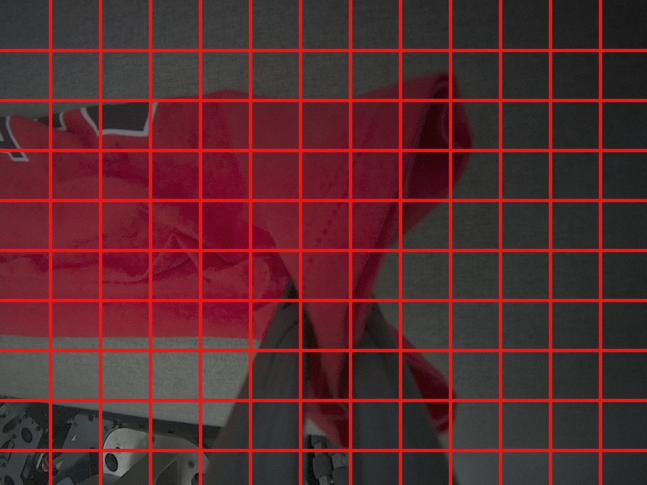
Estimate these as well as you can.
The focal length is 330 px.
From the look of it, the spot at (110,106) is 166 millimeters from the camera.
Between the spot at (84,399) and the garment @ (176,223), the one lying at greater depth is the spot at (84,399).
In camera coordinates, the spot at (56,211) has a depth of 176 millimeters.
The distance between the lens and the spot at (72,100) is 176 millimeters.
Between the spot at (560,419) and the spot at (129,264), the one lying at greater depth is the spot at (129,264).
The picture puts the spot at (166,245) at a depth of 166 millimeters.
